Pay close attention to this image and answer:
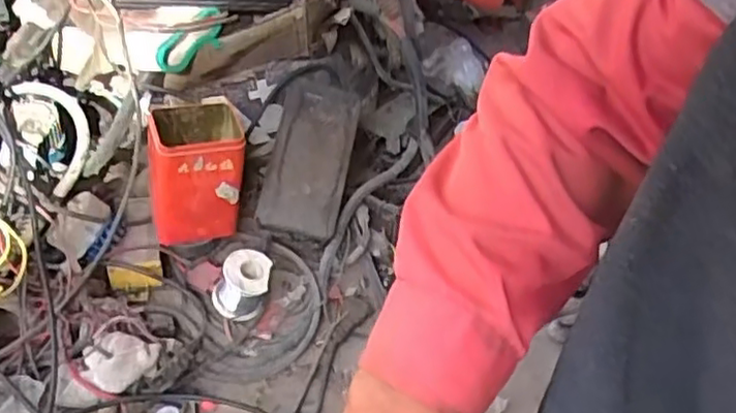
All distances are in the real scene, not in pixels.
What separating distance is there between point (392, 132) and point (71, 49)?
420mm

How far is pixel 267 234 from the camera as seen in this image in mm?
802

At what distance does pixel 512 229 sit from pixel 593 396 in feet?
0.302

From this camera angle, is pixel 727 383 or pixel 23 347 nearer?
pixel 727 383

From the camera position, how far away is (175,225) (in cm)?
76.7

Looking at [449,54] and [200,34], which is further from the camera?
[449,54]

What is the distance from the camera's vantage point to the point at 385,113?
39.69 inches

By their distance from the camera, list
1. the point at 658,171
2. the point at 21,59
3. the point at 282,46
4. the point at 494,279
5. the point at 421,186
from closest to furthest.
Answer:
the point at 658,171, the point at 494,279, the point at 421,186, the point at 21,59, the point at 282,46

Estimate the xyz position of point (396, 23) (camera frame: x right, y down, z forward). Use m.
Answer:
(0.036, -0.229, 0.882)

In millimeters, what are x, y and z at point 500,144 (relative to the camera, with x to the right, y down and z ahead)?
(76, -36, 404)

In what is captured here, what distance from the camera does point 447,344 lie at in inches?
13.81

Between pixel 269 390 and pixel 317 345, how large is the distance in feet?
0.232

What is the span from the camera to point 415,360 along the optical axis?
356mm

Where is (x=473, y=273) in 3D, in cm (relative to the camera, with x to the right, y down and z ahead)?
(5.5, 3.5, 36.7)

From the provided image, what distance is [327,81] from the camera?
898 millimetres

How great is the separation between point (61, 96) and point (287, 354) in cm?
38.3

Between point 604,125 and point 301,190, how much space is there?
0.482 meters

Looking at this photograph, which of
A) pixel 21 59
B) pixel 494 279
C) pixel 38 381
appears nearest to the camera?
pixel 494 279

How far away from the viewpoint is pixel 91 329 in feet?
2.271

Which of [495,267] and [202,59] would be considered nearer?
[495,267]

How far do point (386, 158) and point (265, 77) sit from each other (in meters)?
0.208

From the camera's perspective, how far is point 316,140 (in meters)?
0.829

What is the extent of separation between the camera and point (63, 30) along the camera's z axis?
749mm
